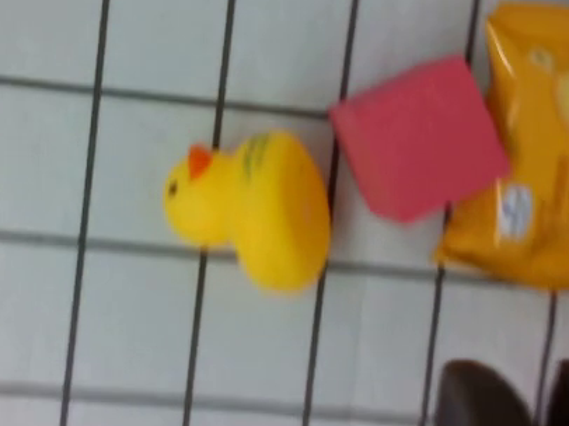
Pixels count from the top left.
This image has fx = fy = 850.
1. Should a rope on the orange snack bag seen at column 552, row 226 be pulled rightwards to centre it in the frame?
No.
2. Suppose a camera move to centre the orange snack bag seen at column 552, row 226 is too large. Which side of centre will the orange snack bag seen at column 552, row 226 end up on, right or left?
Left.
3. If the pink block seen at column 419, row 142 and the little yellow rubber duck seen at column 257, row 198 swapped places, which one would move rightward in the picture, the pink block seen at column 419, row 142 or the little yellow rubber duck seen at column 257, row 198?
The little yellow rubber duck.
